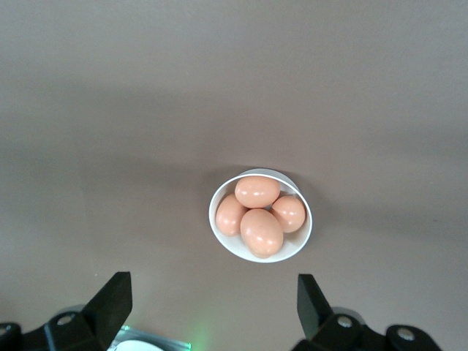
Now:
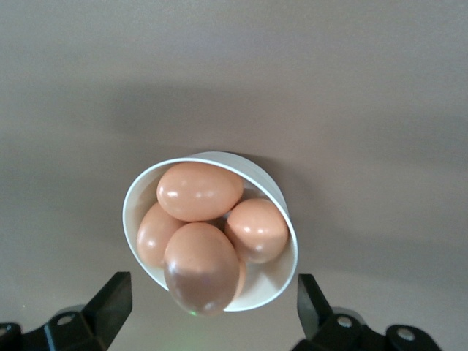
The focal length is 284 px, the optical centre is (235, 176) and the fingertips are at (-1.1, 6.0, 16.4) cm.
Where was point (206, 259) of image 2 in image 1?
[266, 227]
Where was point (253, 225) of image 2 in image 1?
[287, 210]
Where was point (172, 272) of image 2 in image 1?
[248, 234]
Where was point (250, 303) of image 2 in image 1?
[280, 256]
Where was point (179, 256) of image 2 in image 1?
[251, 225]
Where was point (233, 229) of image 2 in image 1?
[277, 212]
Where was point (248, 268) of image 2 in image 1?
[283, 235]
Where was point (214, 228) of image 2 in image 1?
[267, 211]
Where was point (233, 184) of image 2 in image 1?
[276, 188]
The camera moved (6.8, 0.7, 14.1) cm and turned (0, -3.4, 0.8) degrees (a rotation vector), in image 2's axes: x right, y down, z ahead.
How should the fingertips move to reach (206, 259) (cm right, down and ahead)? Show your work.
In image 1: (266, 227)
Lens distortion: small
Without the rotation = (266, 227) rotated by (0, 3.4, -0.8) degrees = (284, 227)
Disparity in x = 284 - 206 = 78 px
Pixels from centre = 284 - 235 = 49 px
Depth = (focal length * move right - pixels from centre * move ahead) / disparity = (284 * 6.8 - 49 * 14.1) / 78 = (1931.2 - 690.9) / 78 = 1240.3 / 78 = 15.9 cm
Right of the camera = (x - centre x) * depth / focal length = (206 - 235) * 15.9 / 284 = -1.6 cm
Down from the camera = (y - centre y) * depth / focal length = (259 - 176) * 15.9 / 284 = 4.6 cm
Offset = (right, down, depth) - fingertips = (-1.6, 4.6, 15.9) - (-1.1, 6.0, 16.4) = (-0.5, -1.4, -0.5) cm
Would the fingertips close on that exact spot? maybe
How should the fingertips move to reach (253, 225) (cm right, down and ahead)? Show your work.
In image 1: (287, 210)
Lens distortion: small
Without the rotation = (287, 210) rotated by (0, 3.4, -0.8) degrees = (305, 210)
Disparity in x = 305 - 253 = 52 px
Pixels from centre = 305 - 235 = 70 px
Depth = (focal length * move right - pixels from centre * move ahead) / disparity = (284 * 6.8 - 70 * 14.1) / 52 = (1931.2 - 987) / 52 = 944.2 / 52 = 18.2 cm
Right of the camera = (x - centre x) * depth / focal length = (253 - 235) * 18.2 / 284 = 1.2 cm
Down from the camera = (y - centre y) * depth / focal length = (225 - 176) * 18.2 / 284 = 3.1 cm
Offset = (right, down, depth) - fingertips = (1.2, 3.1, 18.2) - (-1.1, 6.0, 16.4) = (2.3, -2.9, 1.8) cm
Would the fingertips close on that exact spot? no
